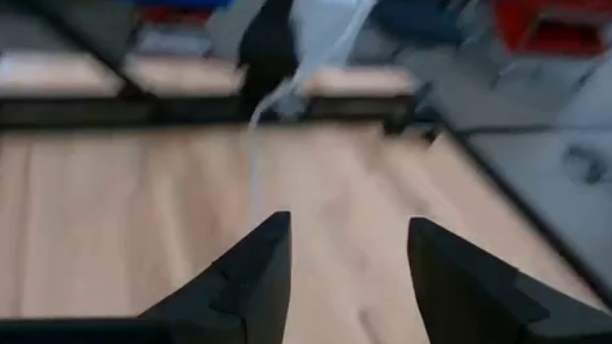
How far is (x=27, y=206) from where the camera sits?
450 mm

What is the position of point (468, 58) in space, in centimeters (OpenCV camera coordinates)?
(128.6, -89.8, 324.4)

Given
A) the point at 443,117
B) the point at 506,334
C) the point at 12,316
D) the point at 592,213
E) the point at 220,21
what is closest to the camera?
the point at 506,334

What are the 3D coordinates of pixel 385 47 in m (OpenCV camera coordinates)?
(0.448, -0.700, 2.307)

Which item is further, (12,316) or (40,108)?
(40,108)

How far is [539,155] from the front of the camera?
7.860 feet

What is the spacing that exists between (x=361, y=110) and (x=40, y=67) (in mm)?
513

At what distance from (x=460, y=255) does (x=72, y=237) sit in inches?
17.80

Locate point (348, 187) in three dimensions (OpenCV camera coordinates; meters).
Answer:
(0.062, 0.022, 0.605)

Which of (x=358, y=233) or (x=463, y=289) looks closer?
(x=463, y=289)

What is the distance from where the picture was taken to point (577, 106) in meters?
3.107

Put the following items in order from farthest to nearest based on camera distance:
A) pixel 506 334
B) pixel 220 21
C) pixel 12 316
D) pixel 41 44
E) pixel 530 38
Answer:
pixel 530 38 → pixel 220 21 → pixel 41 44 → pixel 12 316 → pixel 506 334

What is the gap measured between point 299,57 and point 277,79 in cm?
4.5

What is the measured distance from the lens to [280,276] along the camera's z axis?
0.084m

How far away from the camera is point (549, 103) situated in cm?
300.1

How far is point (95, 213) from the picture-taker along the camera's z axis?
466 mm

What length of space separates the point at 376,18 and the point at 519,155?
3.738ft

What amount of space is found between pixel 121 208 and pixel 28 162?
12.7 centimetres

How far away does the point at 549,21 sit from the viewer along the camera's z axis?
284.8 centimetres

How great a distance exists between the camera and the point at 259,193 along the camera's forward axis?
55.0 cm

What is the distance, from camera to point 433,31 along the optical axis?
201.8cm

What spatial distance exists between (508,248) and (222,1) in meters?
1.704

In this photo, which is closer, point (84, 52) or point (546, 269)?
point (84, 52)
